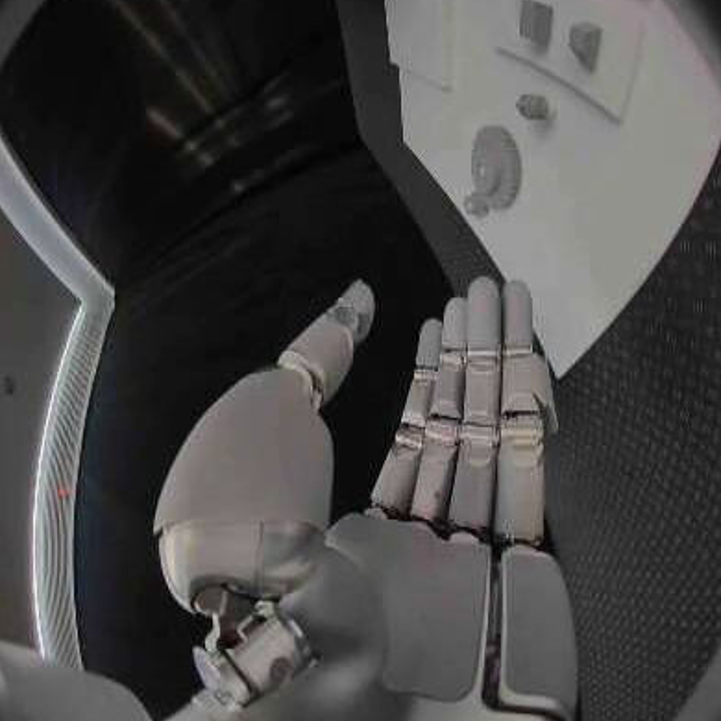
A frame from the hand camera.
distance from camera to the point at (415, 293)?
27.9 inches

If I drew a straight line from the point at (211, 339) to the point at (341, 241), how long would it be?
21.2 inches

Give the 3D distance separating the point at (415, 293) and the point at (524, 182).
22.2 inches

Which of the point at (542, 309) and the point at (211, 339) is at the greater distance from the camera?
the point at (211, 339)

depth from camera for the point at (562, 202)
4.8 inches

